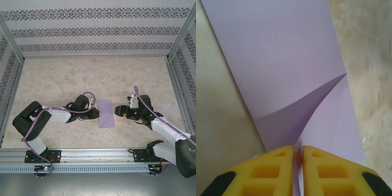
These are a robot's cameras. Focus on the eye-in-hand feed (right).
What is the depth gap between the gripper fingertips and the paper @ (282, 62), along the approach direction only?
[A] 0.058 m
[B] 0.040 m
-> [B]
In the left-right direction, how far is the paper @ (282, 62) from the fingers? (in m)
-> Left by 0.011 m.
